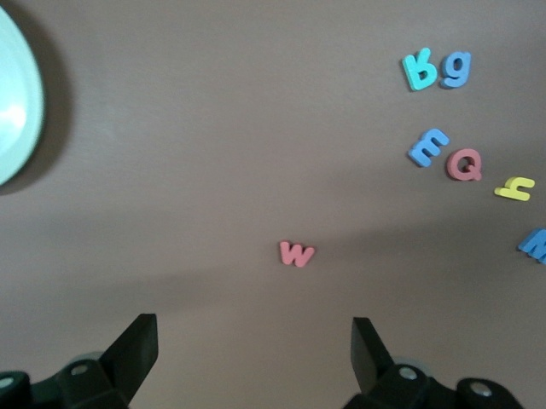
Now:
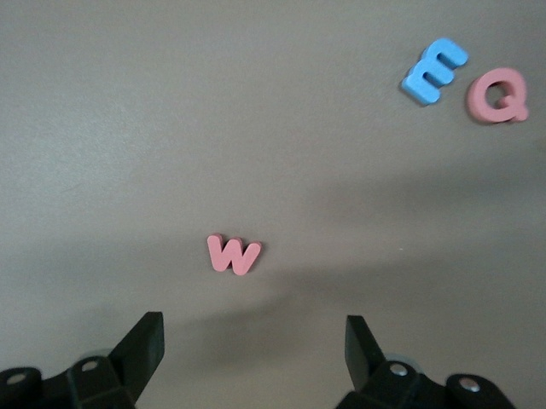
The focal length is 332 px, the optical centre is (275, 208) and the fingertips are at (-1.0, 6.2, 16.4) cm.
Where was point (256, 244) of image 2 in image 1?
[311, 247]
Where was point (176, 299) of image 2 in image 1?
[255, 281]
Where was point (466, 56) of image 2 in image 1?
[448, 140]
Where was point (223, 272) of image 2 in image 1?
[289, 265]
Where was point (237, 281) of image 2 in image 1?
[296, 271]
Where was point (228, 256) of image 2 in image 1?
[293, 255]
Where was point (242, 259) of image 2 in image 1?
[302, 257]
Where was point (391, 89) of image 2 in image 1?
[401, 154]
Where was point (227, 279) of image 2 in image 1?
[291, 270]
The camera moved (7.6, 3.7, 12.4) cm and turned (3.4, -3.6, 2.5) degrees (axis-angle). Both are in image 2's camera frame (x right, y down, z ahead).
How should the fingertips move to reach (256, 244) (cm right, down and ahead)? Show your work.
Match in image 1: (311, 247)
Lens distortion: small
With the camera's turn undone = (311, 247) rotated by (-3.4, 3.6, -2.5) degrees = (335, 265)
Shift in x = 335 − 256 = 79 px
Pixels from centre = 335 − 275 = 60 px
Depth = (focal length × move right − pixels from centre × move ahead) / shift = (332 × 7.6 − 60 × 12.4) / 79 = (2523.2 − 744) / 79 = 1779.2 / 79 = 22.5 cm
Right of the camera = (x − centre x) × depth / focal length = (256 − 275) × 22.5 / 332 = -1.3 cm
Down from the camera = (y − centre y) × depth / focal length = (244 − 208) × 22.5 / 332 = 2.4 cm
Offset = (right, down, depth) − fingertips = (-1.3, 2.4, 22.5) − (-1.0, 6.2, 16.4) = (-0.3, -3.8, 6.1) cm
Is that point where the fingertips would close? no
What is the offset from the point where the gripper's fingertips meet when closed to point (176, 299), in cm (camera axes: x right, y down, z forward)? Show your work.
Match in image 1: (255, 281)
Lens distortion: small
With the camera's turn undone = (255, 281) rotated by (-3.4, 3.6, -2.5) degrees = (279, 302)
Shift in x = 279 − 176 = 103 px
Pixels from centre = 279 − 275 = 4 px
Depth = (focal length × move right − pixels from centre × move ahead) / shift = (332 × 7.6 − 4 × 12.4) / 103 = (2523.2 − 49.6) / 103 = 2473.6 / 103 = 24.0 cm
Right of the camera = (x − centre x) × depth / focal length = (176 − 275) × 24.0 / 332 = -7.2 cm
Down from the camera = (y − centre y) × depth / focal length = (299 − 208) × 24.0 / 332 = 6.6 cm
Offset = (right, down, depth) − fingertips = (-7.2, 6.6, 24.0) − (-1.0, 6.2, 16.4) = (-6.2, 0.4, 7.6) cm
Is that point where the fingertips would close? no
